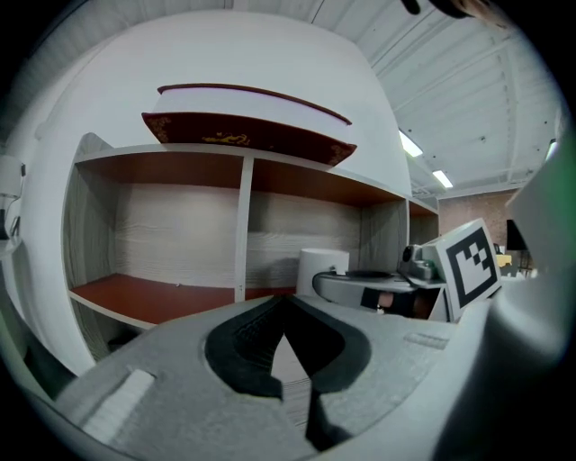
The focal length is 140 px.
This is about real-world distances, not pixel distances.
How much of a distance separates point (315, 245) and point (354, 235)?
12.1 cm

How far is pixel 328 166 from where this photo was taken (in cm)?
16.9

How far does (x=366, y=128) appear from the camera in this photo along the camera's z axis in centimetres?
38.3

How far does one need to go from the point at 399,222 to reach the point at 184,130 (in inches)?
14.89

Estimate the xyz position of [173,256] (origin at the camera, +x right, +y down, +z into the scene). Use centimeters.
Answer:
(-21.9, 5.3, 21.4)

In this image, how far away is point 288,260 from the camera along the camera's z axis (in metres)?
0.286

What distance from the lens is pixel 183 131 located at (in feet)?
0.324

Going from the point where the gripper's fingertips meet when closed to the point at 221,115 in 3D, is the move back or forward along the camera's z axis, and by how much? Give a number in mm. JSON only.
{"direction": "back", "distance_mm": 21}

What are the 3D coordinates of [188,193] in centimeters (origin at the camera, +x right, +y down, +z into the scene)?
(-19.3, -6.9, 22.7)

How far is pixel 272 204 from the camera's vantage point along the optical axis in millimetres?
280

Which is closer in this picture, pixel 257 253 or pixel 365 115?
pixel 257 253

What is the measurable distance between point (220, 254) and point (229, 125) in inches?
8.48

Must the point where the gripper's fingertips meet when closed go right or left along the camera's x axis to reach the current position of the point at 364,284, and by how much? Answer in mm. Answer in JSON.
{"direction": "right", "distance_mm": 64}

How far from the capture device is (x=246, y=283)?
0.256m

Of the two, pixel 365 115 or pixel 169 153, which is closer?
pixel 169 153

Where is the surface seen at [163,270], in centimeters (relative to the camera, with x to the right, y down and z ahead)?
(-24.3, 8.3, 20.6)

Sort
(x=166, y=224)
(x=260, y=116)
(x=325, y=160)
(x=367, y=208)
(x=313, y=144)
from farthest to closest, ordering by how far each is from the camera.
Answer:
(x=367, y=208) → (x=166, y=224) → (x=325, y=160) → (x=313, y=144) → (x=260, y=116)

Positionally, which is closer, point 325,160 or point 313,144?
point 313,144

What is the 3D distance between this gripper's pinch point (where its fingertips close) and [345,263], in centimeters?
11.3

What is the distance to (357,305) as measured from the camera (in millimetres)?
111

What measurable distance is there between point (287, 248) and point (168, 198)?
0.867 feet

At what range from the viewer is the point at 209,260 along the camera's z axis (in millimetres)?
236

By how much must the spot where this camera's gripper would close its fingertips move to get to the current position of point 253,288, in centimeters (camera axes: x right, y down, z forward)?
(-7.7, 6.9, 14.8)

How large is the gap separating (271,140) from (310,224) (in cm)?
20.7

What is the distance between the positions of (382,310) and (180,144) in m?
0.269

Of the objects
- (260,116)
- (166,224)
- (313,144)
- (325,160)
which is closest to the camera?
(260,116)

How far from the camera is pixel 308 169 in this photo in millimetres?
166
